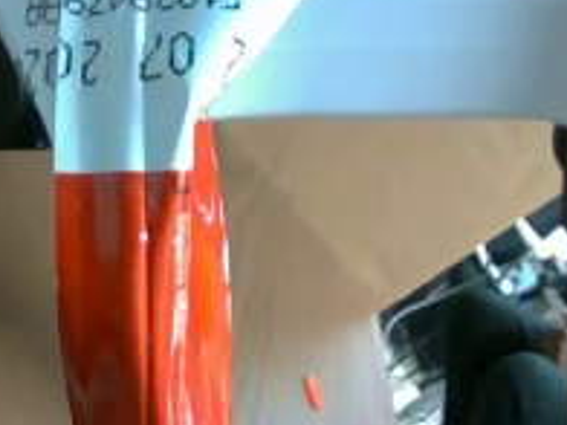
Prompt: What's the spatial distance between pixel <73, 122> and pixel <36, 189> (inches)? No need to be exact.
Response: 20 inches

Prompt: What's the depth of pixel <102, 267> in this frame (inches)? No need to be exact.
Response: 3 inches

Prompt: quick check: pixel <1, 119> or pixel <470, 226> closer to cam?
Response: Pixel <1, 119>

